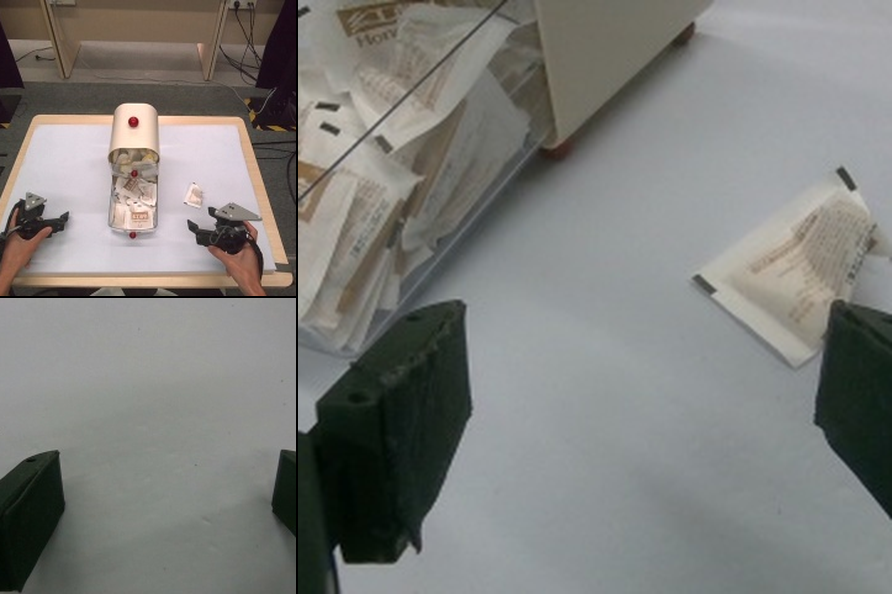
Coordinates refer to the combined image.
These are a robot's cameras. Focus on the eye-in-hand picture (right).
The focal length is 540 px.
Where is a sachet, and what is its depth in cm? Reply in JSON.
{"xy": [794, 266], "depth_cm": 18.5}
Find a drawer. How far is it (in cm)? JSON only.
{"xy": [318, 159], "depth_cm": 18.2}
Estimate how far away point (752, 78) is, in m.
0.276
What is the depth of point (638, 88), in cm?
28.0
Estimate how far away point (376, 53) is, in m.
0.206
